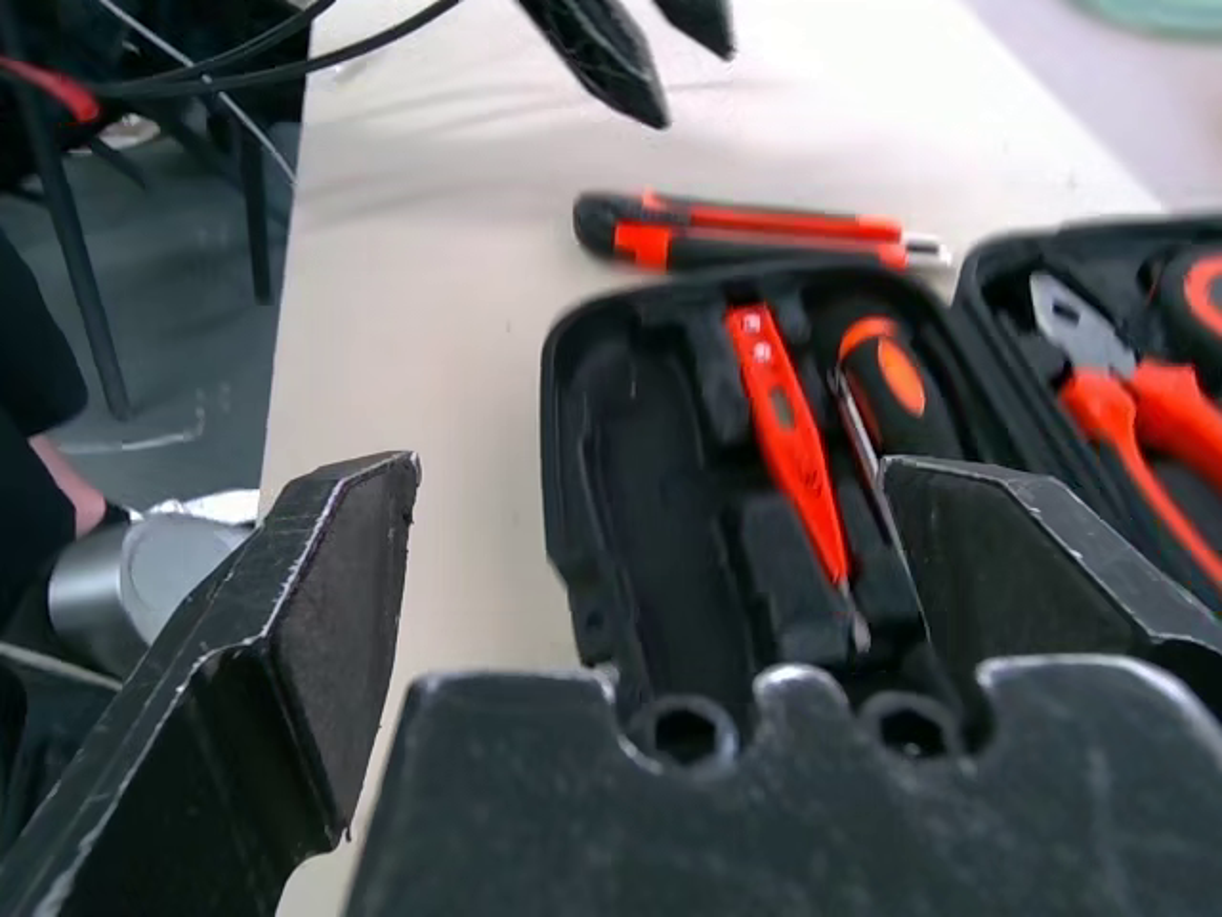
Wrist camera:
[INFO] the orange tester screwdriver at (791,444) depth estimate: 23.4 cm
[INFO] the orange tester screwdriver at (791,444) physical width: 1.8 cm
